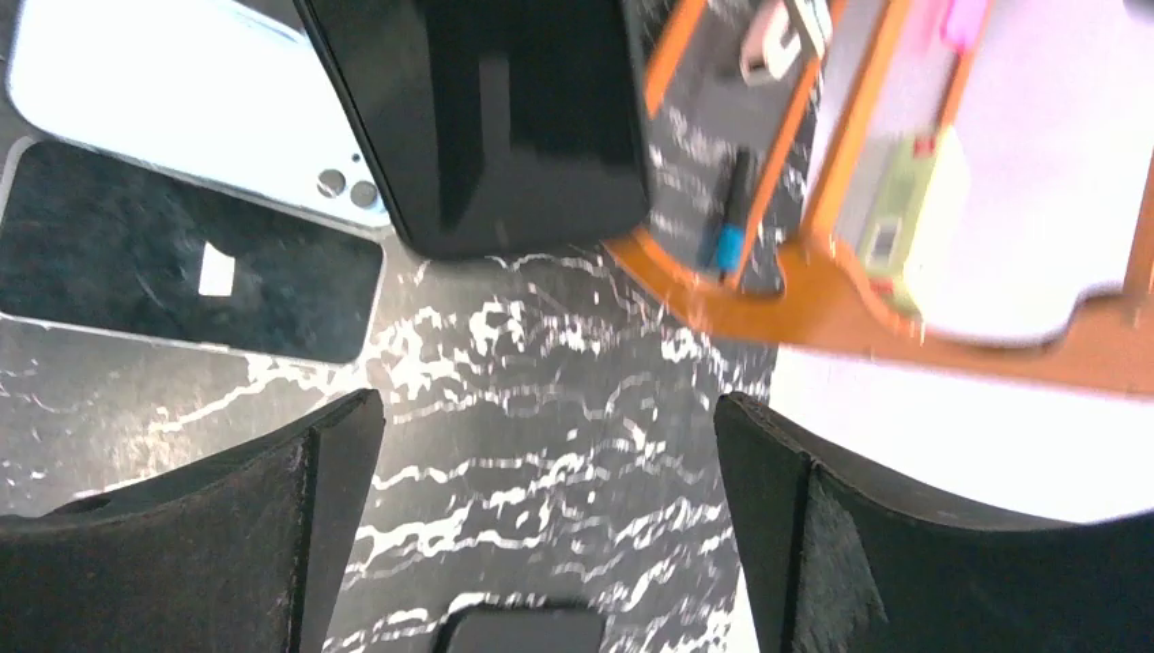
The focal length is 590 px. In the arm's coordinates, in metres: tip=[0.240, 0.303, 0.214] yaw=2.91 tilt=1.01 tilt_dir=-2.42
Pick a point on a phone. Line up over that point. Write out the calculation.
Phone: pixel (154, 259)
Going straight down, the gripper lands at: (289, 337)
Offset right in the picture ≈ -0.053 m
Offset up in the picture ≈ 0.038 m
Picture right, in the arm's axes = (cos(yaw), sin(yaw)) = (cos(2.91), sin(2.91)) = (-0.973, 0.230)
Picture up, in the arm's axes = (-sin(yaw), cos(yaw)) = (-0.230, -0.973)
Move = offset right × picture right + offset up × picture up = -0.053 × (-0.973, 0.230) + 0.038 × (-0.230, -0.973) = (0.043, -0.049) m
Goal = tip + move = (0.240, 0.303) + (0.043, -0.049) = (0.283, 0.254) m
Length of the move = √(0.043² + (-0.049)²) = 0.065 m
Already lined up (within 0.02 m)? 0.065 ≥ 0.02, so no
